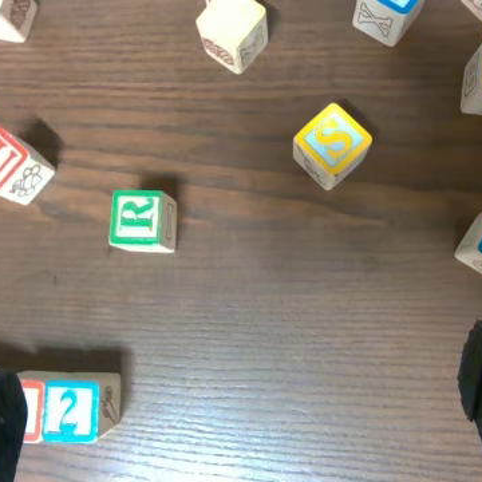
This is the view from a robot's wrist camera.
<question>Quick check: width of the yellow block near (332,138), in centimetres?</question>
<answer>About 3.0 centimetres.</answer>
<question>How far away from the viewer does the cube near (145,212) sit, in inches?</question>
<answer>About 9.1 inches.</answer>
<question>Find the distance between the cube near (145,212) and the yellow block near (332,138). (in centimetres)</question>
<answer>About 10.6 centimetres.</answer>
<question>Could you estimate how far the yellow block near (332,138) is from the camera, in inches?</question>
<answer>About 8.9 inches.</answer>
